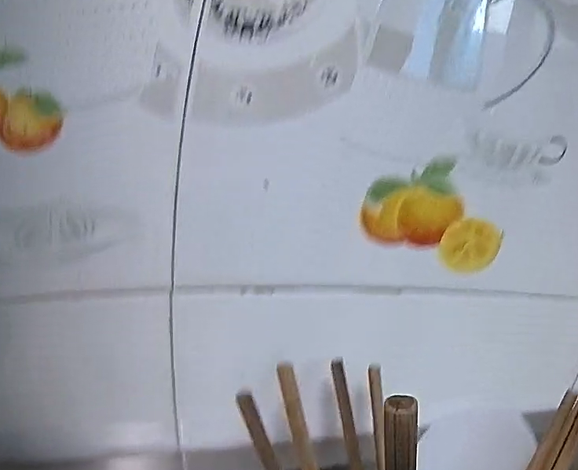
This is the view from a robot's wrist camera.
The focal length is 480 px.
**Q: distance between point (x=483, y=234) and point (x=359, y=185)? [metres]**
I'd say 0.090 metres.

**I'd like the distance from the camera to point (x=359, y=185). [metres]**
Approximately 0.259 metres.

**How far off is point (x=305, y=401) from whoever took this picture? [metres]**
The depth is 0.294 metres.

**What's the distance to point (x=147, y=307) from the camera position? [metres]**
The camera is 0.252 metres from point (x=147, y=307).

**Please report the distance between the lens and point (x=499, y=319). [metres]**
It's about 0.310 metres away.

**In this picture, how far from the camera is point (x=483, y=234)? [metres]**
0.286 metres or so.

**Estimate the distance from the camera to point (x=70, y=101). [metres]**
0.211 metres.

